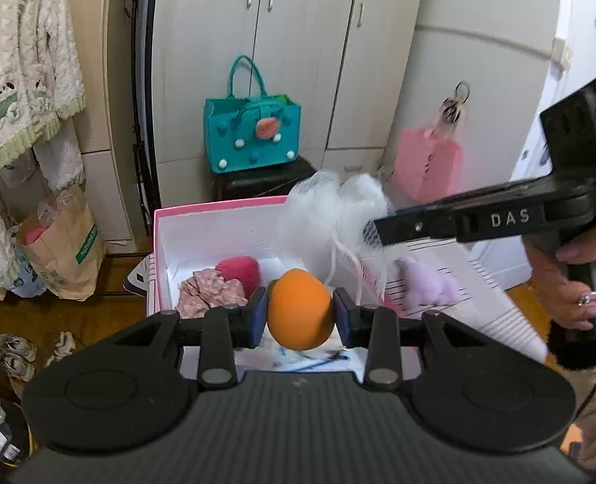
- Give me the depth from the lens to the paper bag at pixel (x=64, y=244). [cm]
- about 69.5cm
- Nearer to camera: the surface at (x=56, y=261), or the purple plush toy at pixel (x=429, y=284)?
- the purple plush toy at pixel (x=429, y=284)
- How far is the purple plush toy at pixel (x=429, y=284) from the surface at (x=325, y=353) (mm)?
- about 211mm
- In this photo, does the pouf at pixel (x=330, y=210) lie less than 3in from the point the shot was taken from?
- no
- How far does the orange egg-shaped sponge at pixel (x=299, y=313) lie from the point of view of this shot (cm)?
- about 13.7cm
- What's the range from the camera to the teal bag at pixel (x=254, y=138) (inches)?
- about 32.3in
